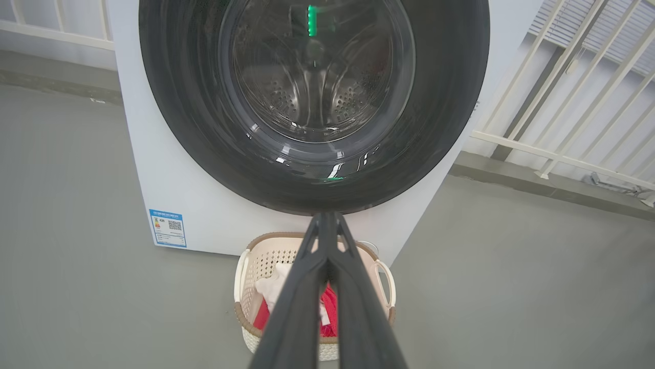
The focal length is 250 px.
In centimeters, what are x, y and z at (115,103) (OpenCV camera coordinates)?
(-93.9, -33.0, 106.4)

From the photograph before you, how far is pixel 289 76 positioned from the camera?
16.65 inches

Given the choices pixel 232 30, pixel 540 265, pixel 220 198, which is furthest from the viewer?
pixel 540 265

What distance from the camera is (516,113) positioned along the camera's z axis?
1.363 m

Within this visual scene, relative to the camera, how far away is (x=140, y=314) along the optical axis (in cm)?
47.2

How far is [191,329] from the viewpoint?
18.55 inches

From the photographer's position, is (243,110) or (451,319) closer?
(243,110)

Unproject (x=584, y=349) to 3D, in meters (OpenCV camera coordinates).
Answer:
(0.685, 0.459, 0.616)

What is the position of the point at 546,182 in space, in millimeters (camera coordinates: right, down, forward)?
(1215, 25, 1343)

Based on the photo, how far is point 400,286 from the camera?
2.202ft

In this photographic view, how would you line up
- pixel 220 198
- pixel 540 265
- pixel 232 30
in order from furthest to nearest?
pixel 540 265 > pixel 220 198 > pixel 232 30

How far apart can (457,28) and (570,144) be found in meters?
1.470

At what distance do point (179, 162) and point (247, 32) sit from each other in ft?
0.867

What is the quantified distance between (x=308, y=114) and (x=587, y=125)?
1566 mm

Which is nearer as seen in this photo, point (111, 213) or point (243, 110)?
point (243, 110)

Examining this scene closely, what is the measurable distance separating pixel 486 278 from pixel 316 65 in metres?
0.811

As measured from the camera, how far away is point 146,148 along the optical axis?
1.450 feet

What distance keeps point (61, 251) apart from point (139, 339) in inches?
12.26

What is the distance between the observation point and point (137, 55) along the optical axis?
35.7 centimetres

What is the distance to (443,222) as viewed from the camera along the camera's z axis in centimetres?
98.9

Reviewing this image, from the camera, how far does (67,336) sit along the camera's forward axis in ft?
1.347

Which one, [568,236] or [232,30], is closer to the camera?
[232,30]

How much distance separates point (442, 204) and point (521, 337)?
581 millimetres
